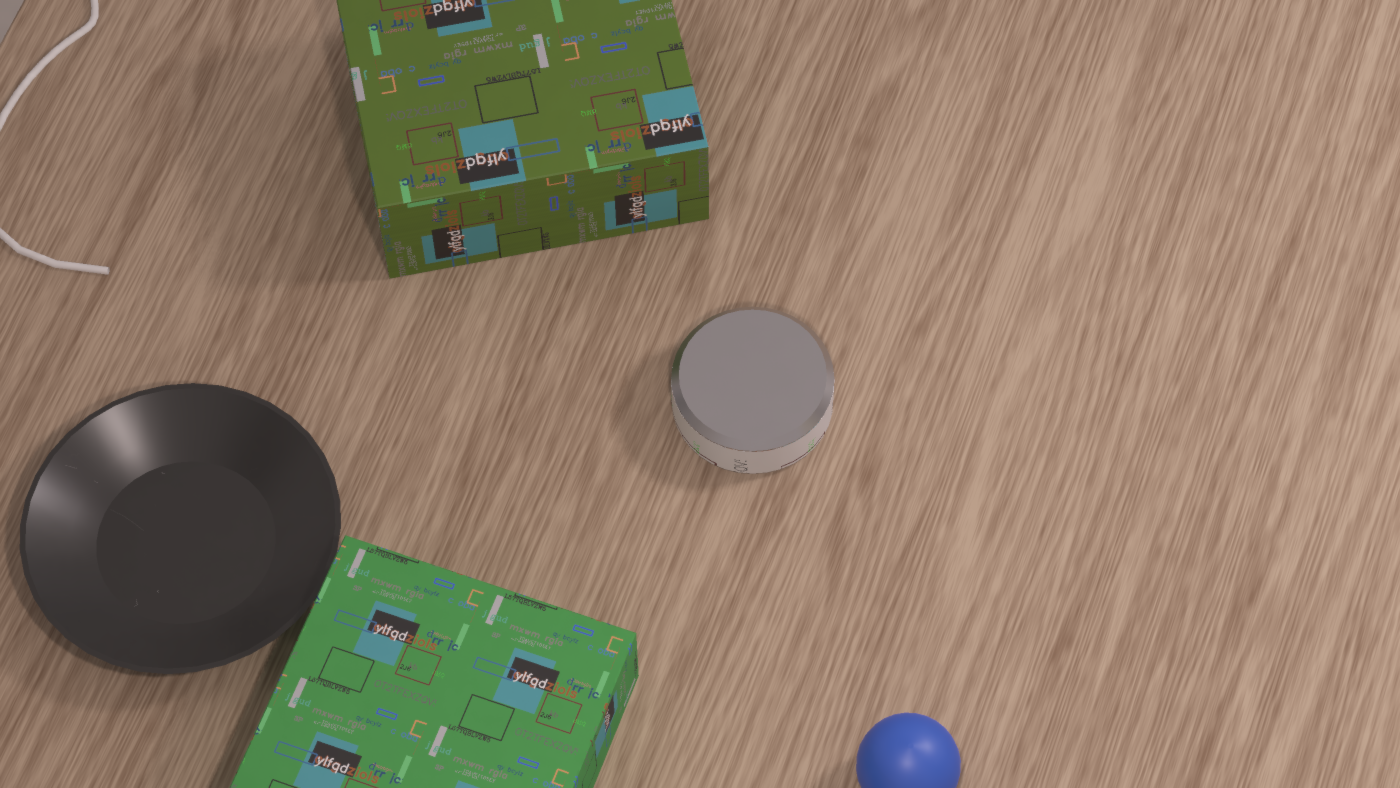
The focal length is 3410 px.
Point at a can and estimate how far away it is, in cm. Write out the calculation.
Position in the image: (752, 390)
Edge pixels: (753, 307), (753, 473)
Apparent size = 473 − 307 = 166 px
Real size ≈ 8.9 cm
Depth = focal length × real size / apparent size = 3410 × 8.9 / 166 = 182.8 cm
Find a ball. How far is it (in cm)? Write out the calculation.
Position in the image: (908, 754)
Edge pixels: (858, 750), (958, 750)
Apparent size = 958 − 858 = 100 px
Real size ≈ 4.9 cm
Depth = focal length × real size / apparent size = 3410 × 4.9 / 100 = 167.1 cm
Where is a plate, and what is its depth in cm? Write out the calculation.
Position in the image: (180, 528)
Edge pixels: (20, 528), (340, 528)
Apparent size = 340 − 20 = 320 px
Real size ≈ 16.4 cm
Depth = focal length × real size / apparent size = 3410 × 16.4 / 320 = 174.8 cm
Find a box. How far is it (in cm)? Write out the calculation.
Position in the image: (522, 124)
Edge pixels: (362, 139), (690, 78)
Apparent size = √((690 − 362)² + (139 − 78)²) = 334 px
Real size ≈ 17.6 cm
Depth = focal length × real size / apparent size = 3410 × 17.6 / 334 = 179.7 cm
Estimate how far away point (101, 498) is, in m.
1.773
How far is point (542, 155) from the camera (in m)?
1.786
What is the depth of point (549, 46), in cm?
181.8
